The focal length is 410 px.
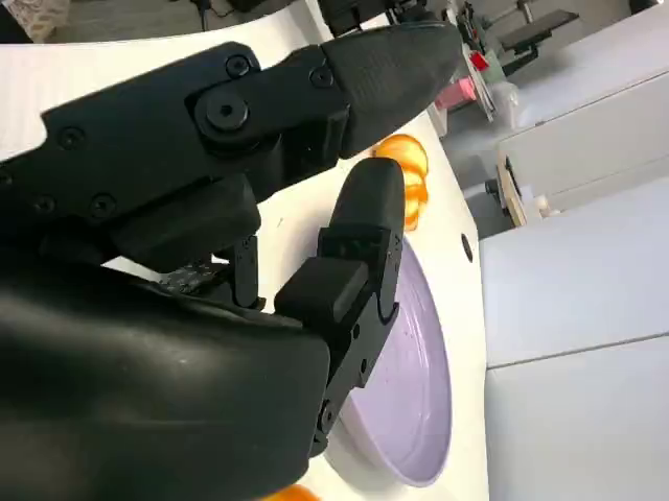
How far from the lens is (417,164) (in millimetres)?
446

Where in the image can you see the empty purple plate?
(411, 392)
